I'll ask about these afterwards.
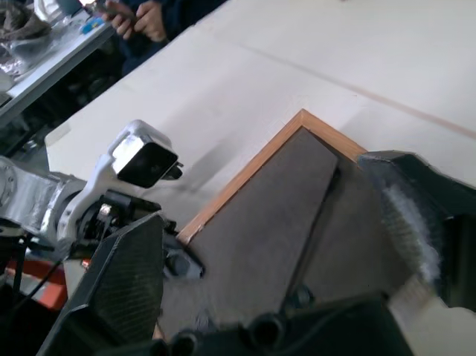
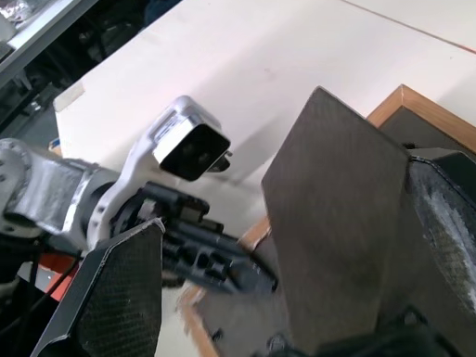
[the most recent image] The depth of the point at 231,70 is 42.0cm.
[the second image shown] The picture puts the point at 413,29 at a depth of 34.7cm.
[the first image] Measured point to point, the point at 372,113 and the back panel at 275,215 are 17.4cm apart.
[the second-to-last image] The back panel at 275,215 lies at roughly 20.2cm from the camera.
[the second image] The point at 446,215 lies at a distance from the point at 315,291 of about 6.9cm.
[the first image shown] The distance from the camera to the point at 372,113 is 29.7cm.
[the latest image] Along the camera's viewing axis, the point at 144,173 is 22.2cm out.
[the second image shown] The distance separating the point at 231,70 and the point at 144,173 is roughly 23.7cm.
